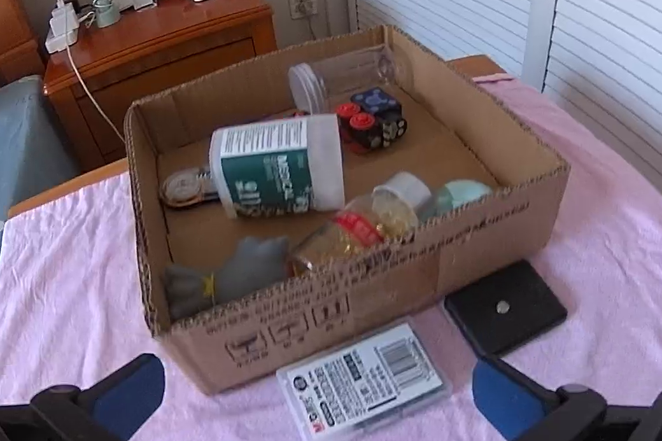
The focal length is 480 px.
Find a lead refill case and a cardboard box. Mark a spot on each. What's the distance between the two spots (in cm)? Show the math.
Lead refill case: at (347, 391), depth: about 25.2 cm
Cardboard box: at (459, 133), depth: about 36.4 cm
Offset across the image: about 19.8 cm
Depth offset = 36.4 - 25.2 = 11.2 cm
Distance = sqrt(offset across the image^2 + depth offset^2) = sqrt(19.8^2 + 11.2^2) = 22.7 cm
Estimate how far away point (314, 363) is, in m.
0.266
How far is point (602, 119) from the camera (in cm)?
56.5
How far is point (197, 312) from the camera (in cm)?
25.6
